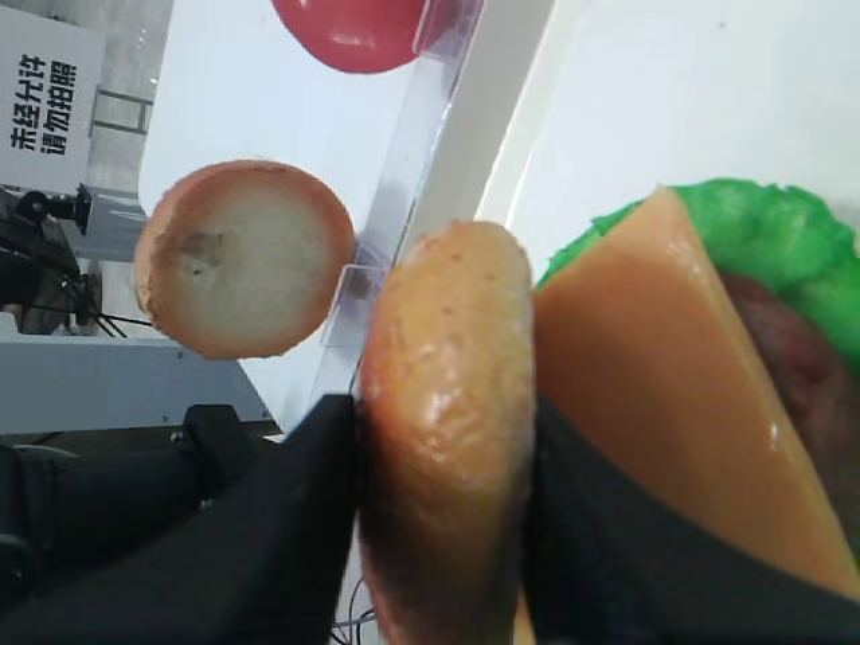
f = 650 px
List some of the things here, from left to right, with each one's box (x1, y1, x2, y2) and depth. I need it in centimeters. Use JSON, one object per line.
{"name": "white sign", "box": [0, 7, 106, 194], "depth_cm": 273.0}
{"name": "round bread bun", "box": [134, 161, 355, 359], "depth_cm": 28.9}
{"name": "red tomato", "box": [273, 0, 425, 74], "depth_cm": 26.0}
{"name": "round bread bun", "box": [360, 222, 536, 645], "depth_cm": 9.3}
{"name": "orange cheese slice", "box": [535, 189, 860, 598], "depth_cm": 14.1}
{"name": "green lettuce", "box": [539, 179, 860, 371], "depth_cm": 14.8}
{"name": "brown meat patty", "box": [722, 271, 860, 552], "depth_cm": 12.4}

